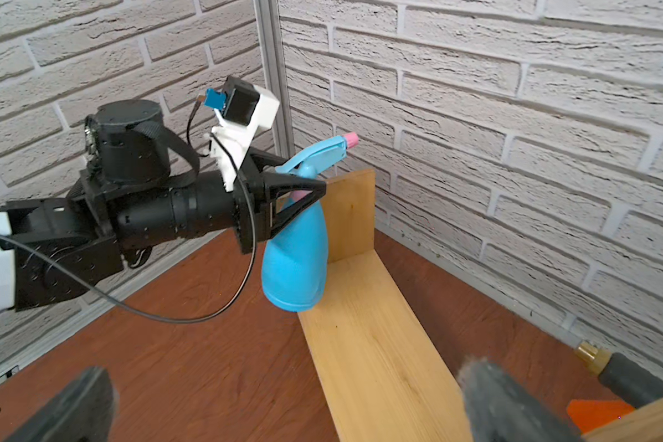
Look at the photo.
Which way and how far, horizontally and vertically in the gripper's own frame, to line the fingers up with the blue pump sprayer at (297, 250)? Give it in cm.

right by 0.3 cm, down by 17.2 cm

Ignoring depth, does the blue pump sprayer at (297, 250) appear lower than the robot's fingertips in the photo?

no

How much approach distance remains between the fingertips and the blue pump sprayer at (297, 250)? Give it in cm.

27.9 cm

